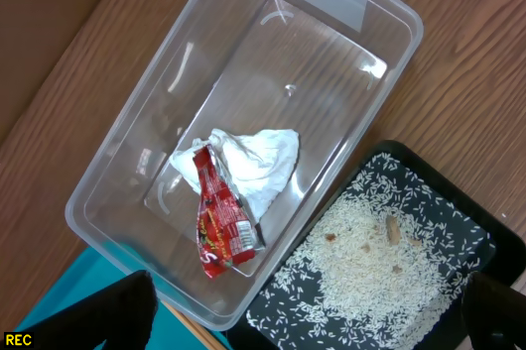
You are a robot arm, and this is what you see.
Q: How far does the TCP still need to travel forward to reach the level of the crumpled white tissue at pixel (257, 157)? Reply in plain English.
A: About 0.249 metres.
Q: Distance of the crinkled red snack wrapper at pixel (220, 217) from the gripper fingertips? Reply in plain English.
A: Around 0.261 metres to the crinkled red snack wrapper at pixel (220, 217).
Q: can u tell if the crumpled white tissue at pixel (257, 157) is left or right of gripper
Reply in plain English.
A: Left!
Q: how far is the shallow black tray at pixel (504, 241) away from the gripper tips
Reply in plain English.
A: 0.308 metres away.
